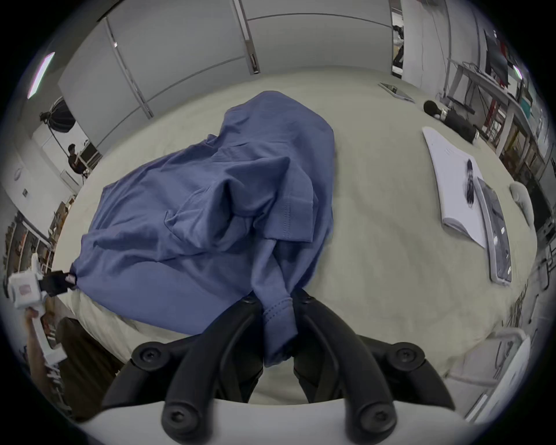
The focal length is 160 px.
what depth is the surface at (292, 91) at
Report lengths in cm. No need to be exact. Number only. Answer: 34
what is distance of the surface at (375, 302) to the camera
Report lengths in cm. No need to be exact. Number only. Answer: 12
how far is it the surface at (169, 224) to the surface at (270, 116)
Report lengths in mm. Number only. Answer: 207
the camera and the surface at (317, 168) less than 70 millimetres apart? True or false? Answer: false
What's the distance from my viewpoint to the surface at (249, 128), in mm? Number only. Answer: 213
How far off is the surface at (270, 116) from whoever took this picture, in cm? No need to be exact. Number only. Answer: 22
